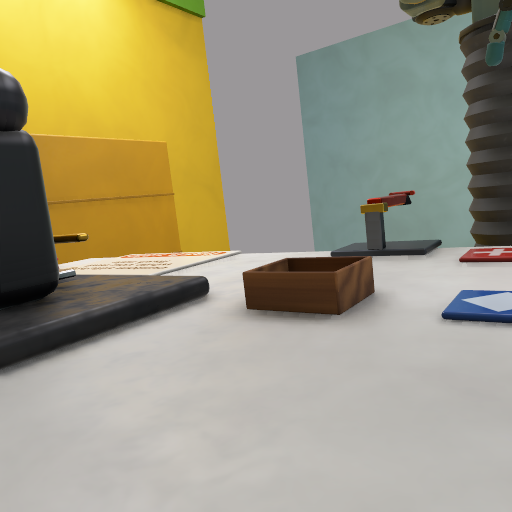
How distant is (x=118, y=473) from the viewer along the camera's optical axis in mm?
217

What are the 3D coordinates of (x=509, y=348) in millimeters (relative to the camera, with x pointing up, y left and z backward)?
(-66, -181, -316)

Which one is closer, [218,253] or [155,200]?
[218,253]

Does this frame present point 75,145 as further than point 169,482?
Yes

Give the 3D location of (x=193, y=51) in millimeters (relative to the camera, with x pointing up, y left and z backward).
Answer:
(1541, 471, -3332)

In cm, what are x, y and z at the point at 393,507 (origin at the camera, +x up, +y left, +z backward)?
(-9.9, -5.4, -17.3)

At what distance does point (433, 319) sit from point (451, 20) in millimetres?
4519

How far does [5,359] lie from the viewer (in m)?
0.394

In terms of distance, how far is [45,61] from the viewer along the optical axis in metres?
2.387

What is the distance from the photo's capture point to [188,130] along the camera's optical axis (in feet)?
10.730

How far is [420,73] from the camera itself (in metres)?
4.231

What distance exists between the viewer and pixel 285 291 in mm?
482

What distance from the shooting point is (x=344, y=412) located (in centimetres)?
25.2

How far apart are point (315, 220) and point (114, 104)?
9.545ft

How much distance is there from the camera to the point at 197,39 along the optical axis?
132.69 inches

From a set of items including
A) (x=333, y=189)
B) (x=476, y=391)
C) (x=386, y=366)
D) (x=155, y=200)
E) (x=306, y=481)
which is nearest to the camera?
(x=306, y=481)

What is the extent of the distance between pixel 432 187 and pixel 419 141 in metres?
0.469

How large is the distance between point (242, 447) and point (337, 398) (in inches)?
2.81

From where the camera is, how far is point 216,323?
1.550 feet

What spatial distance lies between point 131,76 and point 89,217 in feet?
4.123

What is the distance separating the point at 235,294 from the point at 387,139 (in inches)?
169.95

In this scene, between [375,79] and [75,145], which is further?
[375,79]

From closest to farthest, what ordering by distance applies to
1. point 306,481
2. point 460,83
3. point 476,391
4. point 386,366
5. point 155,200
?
point 306,481 → point 476,391 → point 386,366 → point 155,200 → point 460,83
